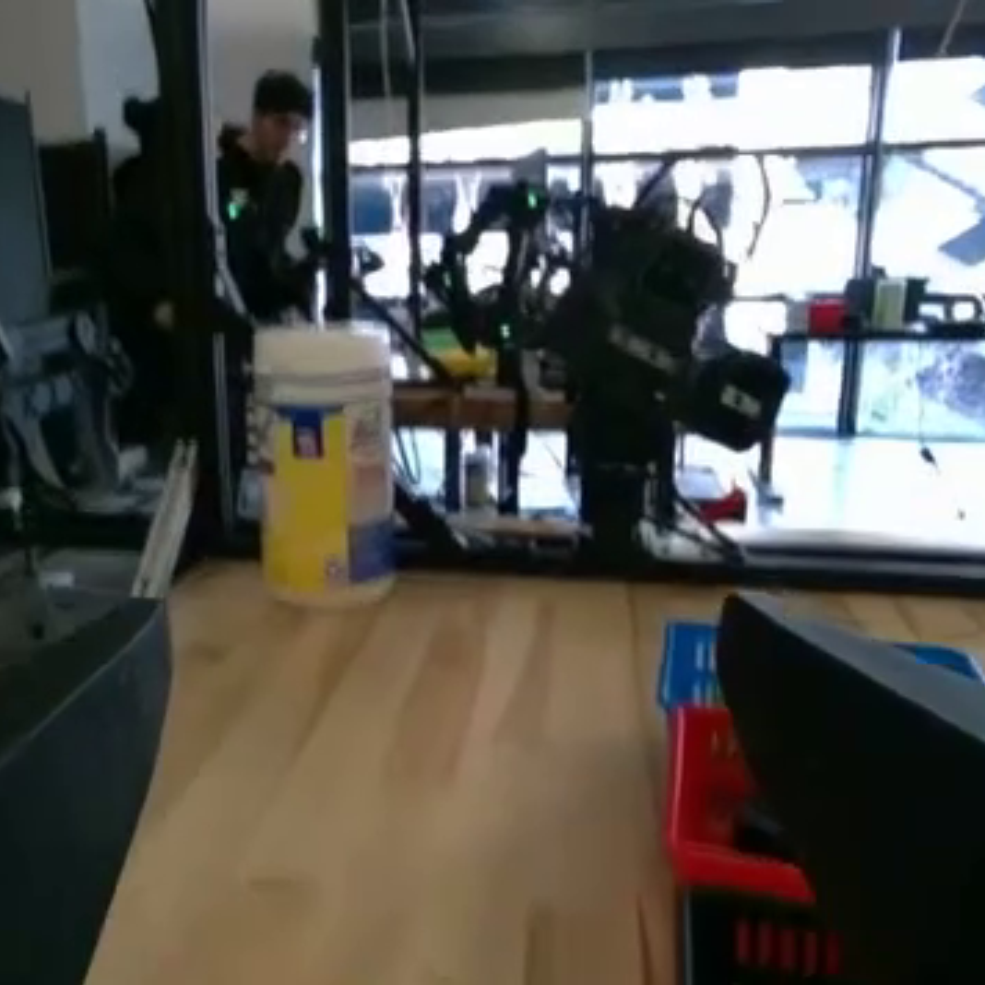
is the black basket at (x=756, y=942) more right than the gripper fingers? yes
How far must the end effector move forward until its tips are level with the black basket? 0.129 m
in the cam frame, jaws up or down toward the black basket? down
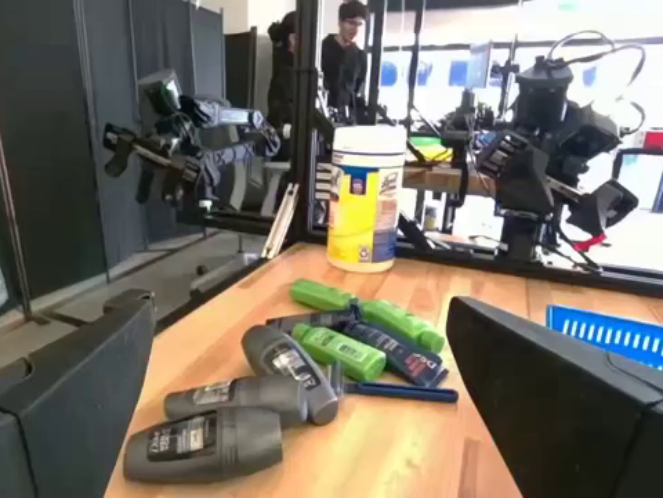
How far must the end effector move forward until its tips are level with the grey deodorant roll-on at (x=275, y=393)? 0.184 m
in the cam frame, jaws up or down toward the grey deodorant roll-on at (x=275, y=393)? down
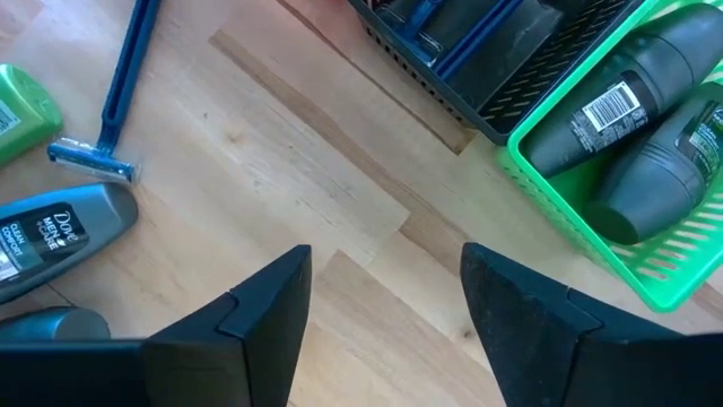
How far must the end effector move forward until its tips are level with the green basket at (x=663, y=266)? 0.067 m
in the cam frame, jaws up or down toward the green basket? down
